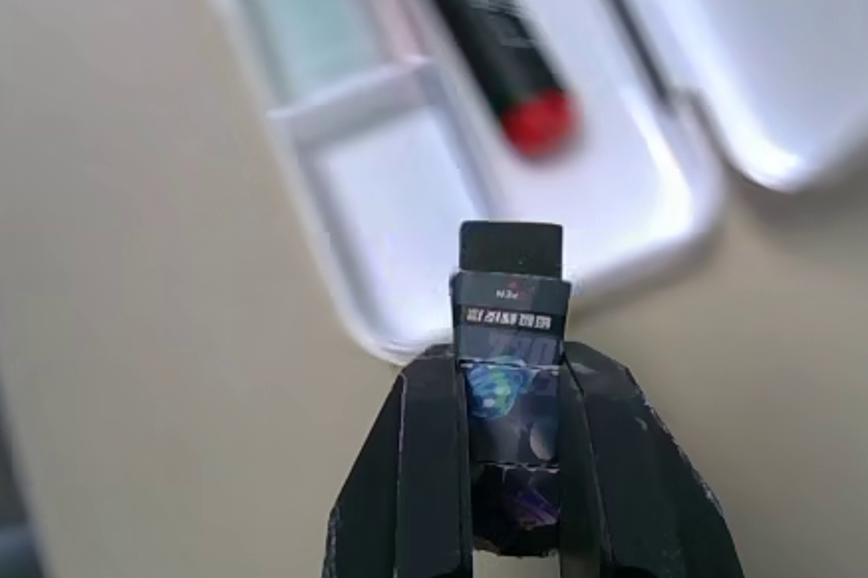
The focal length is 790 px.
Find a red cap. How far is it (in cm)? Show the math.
Pixel: (539, 124)
Edge pixels: (510, 139), (571, 111)
Span in pixels = √((571 - 510)² + (139 - 111)²) = 67 px
Physical span ≈ 1.4 cm
Distance from the camera = focal length × physical span / span in pixels = 790 × 1.4 / 67 = 16.5 cm
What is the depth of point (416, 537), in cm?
8.7
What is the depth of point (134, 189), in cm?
18.8
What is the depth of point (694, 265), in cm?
17.4
